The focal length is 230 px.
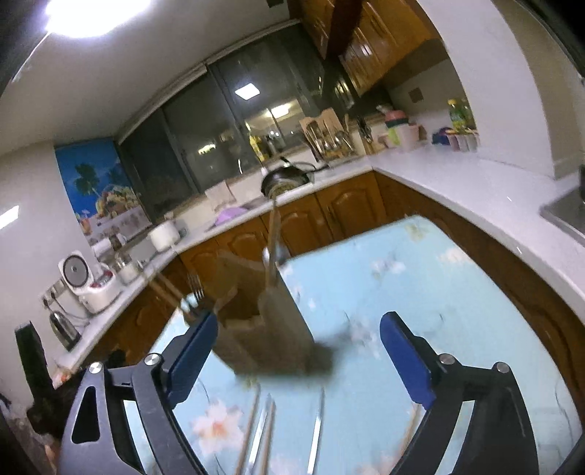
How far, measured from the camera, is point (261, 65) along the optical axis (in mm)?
1447

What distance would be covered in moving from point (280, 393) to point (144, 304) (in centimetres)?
117.4

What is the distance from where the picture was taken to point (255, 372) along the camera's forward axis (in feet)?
1.040

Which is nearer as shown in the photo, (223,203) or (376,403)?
(376,403)

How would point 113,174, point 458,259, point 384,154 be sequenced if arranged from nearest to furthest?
point 458,259, point 384,154, point 113,174

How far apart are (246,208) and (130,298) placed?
3.514 ft

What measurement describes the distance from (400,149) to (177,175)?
77.04 inches

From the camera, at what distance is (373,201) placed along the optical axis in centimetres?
121.2

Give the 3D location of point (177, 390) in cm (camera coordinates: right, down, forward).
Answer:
(-4.5, 5.2, 6.3)

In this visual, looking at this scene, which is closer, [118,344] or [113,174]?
[118,344]

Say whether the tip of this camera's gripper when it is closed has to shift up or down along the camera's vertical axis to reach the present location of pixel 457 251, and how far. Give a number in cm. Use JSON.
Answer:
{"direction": "up", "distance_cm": 3.6}

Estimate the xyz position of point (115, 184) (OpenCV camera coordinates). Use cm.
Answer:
(-183.2, -67.6, 165.6)

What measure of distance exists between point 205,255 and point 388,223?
3.938 feet

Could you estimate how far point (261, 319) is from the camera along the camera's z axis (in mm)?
241

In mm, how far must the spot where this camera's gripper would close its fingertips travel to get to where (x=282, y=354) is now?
170

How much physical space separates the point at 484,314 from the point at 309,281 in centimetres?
35.2

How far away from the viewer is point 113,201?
1.602 m

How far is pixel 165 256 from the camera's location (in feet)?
4.750

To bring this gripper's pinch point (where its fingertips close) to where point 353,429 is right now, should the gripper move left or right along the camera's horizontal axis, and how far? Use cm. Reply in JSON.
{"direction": "right", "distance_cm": 6.0}

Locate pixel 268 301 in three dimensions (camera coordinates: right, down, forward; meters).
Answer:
(-0.031, 0.055, 0.243)

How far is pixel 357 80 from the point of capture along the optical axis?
126.0 centimetres

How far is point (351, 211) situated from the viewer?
1.250m

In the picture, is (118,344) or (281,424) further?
(118,344)

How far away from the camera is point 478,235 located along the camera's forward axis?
349mm

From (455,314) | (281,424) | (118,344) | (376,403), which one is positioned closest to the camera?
(376,403)

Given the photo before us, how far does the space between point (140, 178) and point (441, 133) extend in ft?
8.778

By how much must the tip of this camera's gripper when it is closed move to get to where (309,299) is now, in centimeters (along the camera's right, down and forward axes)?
(2.3, 5.8, 30.4)
